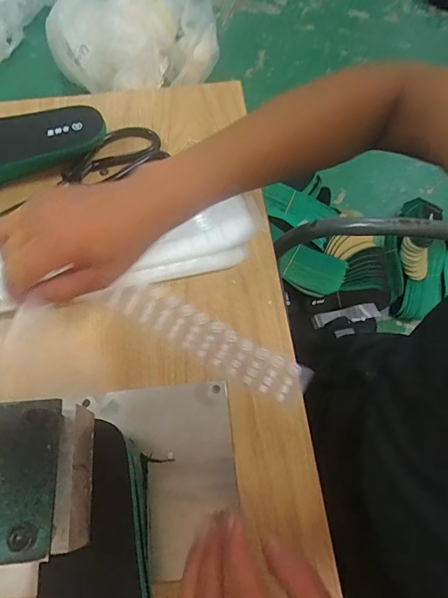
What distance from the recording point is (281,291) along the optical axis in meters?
0.402

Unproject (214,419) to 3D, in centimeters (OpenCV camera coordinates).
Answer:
(-0.8, 10.4, 35.5)

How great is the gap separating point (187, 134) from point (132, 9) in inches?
36.31

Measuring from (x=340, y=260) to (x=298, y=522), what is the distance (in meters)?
0.779

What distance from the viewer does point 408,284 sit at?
1.115 meters

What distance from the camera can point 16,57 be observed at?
59.41 inches

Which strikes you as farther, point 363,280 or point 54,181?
point 363,280

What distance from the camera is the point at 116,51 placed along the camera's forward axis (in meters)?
1.225

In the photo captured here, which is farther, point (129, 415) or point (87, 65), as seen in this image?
point (87, 65)

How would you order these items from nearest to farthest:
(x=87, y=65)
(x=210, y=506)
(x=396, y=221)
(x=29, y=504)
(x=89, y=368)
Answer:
(x=29, y=504) < (x=210, y=506) < (x=89, y=368) < (x=396, y=221) < (x=87, y=65)

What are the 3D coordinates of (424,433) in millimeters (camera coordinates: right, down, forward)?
(217, 145, 444)

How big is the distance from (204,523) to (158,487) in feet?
0.150

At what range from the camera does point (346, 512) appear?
0.474m

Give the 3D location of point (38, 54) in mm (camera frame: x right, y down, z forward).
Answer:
(-660, -869, 1459)

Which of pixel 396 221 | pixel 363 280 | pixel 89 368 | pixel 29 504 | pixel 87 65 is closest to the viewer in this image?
pixel 29 504

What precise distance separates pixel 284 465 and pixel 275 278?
0.568ft

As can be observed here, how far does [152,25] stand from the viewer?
1195 mm

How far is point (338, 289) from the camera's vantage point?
3.364 feet

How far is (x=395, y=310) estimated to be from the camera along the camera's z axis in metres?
1.141

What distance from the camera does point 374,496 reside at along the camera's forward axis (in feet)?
1.529

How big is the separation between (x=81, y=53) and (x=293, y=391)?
1.254 m

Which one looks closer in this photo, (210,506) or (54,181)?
(210,506)

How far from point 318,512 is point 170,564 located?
120 mm
